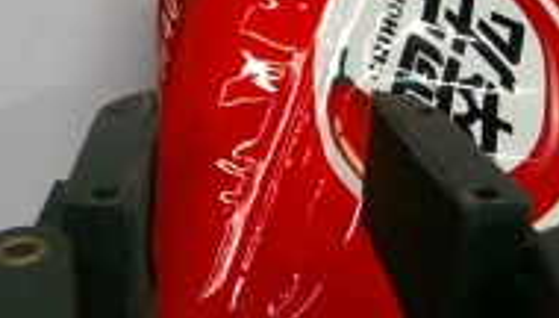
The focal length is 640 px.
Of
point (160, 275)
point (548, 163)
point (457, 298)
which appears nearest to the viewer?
point (457, 298)

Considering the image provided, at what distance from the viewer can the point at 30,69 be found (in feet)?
0.418

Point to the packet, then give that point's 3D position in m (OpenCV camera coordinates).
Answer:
[457,22], at (0.042, -0.033, 0.156)

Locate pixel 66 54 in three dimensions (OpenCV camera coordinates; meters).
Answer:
(-0.046, -0.022, 0.131)

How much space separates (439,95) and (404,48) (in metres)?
0.013

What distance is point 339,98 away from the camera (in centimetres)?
14.0

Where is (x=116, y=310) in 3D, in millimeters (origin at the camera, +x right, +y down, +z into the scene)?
(-19, 18, 75)

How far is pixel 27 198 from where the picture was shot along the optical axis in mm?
118

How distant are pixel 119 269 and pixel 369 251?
0.220 ft

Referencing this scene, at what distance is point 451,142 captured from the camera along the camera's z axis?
0.286ft

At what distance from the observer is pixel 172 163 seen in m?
0.123

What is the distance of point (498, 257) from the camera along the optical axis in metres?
0.075

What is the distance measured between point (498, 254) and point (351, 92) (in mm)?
71

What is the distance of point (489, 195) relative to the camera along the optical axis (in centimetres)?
7.6

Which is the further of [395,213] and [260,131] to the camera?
[260,131]

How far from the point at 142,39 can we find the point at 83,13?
14 mm

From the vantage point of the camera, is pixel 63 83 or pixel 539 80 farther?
pixel 539 80

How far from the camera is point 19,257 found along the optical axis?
0.213ft
